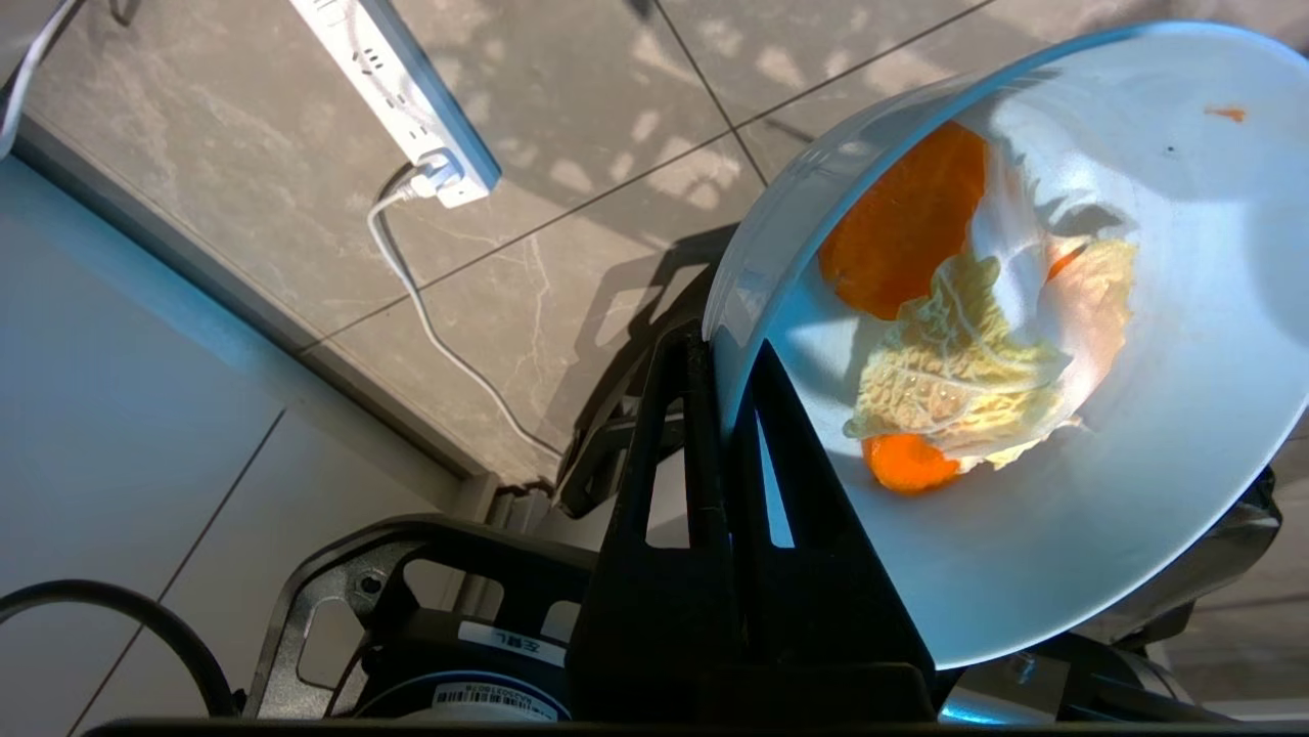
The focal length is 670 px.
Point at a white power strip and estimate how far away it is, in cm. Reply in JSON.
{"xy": [361, 32], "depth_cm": 50.7}
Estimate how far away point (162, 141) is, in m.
0.66
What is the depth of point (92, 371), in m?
0.66
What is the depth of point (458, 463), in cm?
102.9
